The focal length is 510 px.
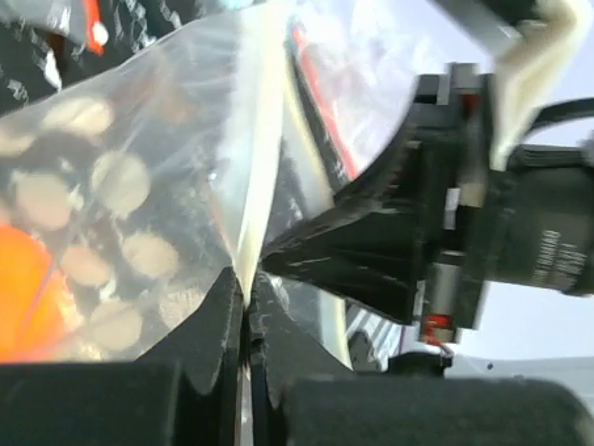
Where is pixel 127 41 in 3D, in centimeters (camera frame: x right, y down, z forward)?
(-16.0, -17.2, 46.8)

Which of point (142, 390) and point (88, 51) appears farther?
point (88, 51)

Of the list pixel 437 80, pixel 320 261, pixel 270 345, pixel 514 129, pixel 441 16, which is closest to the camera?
pixel 270 345

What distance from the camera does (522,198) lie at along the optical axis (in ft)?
0.627

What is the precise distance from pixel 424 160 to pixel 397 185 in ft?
0.058

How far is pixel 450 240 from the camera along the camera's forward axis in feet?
0.658

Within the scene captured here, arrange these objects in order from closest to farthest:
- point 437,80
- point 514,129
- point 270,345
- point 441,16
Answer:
point 270,345 → point 514,129 → point 437,80 → point 441,16

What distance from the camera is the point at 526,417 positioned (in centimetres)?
3.3

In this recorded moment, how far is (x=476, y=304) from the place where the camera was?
0.206 metres

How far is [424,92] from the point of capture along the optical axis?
0.653 ft

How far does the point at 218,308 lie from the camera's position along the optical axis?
0.106 meters

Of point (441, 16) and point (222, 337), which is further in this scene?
point (441, 16)

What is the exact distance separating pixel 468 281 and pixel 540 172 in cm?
4.8

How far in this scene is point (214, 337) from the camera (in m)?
0.090

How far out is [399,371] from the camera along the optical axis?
52.3 cm

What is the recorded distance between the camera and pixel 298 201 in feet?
2.099

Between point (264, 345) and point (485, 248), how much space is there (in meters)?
0.123

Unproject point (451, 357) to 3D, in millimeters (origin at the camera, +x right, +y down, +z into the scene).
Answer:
(158, 138, 540)

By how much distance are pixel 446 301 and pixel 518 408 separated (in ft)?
0.604

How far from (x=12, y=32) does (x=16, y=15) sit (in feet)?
0.046

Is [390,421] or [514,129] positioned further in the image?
[514,129]

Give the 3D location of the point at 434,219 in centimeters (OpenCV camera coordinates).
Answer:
(5.1, -0.1, 19.5)
